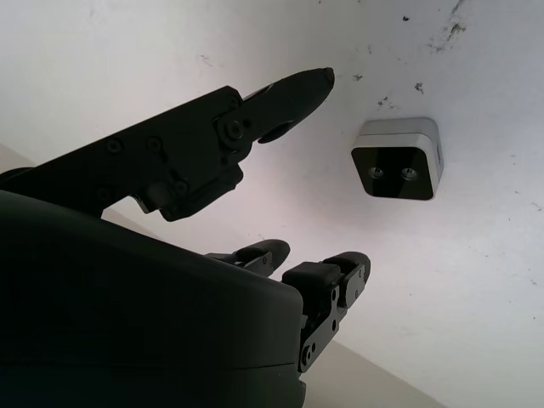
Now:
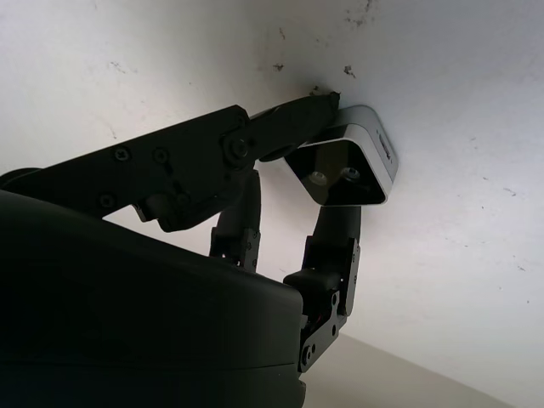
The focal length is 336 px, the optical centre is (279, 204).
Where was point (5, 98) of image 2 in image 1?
[79, 76]
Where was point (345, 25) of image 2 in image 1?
[426, 50]
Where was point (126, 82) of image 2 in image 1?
[208, 74]
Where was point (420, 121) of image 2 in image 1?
[470, 136]
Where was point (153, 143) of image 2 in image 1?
on the gripper
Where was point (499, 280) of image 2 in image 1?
[511, 292]
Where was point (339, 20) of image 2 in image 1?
[422, 45]
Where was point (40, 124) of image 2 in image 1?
[102, 103]
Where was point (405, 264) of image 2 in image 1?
[423, 271]
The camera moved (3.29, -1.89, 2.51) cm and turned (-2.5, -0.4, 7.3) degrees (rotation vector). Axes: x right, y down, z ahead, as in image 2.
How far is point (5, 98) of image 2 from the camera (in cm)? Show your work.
In image 1: (79, 76)
Lens distortion: small
With the camera's turn undone = (79, 76) rotated by (2.5, 0.4, -7.3) degrees = (63, 86)
Shift in x = 63 - 5 = 58 px
Pixels from centre = 63 - 279 = -216 px
Depth = (focal length * move right - pixels from centre * move ahead) / shift = (336 * 3.29 - (-216) * 2.51) / 58 = (1105.44 - (-542.16)) / 58 = 1647.6 / 58 = 28.4 cm
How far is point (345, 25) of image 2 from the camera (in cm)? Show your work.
In image 1: (426, 50)
Lens distortion: small
With the camera's turn undone = (426, 50) rotated by (2.5, 0.4, -7.3) degrees = (410, 13)
Shift in x = 410 - 345 = 65 px
Pixels from centre = 410 - 279 = 131 px
Depth = (focal length * move right - pixels from centre * move ahead) / shift = (336 * 3.29 - 131 * 2.51) / 65 = (1105.44 - 328.81) / 65 = 776.63 / 65 = 11.9 cm
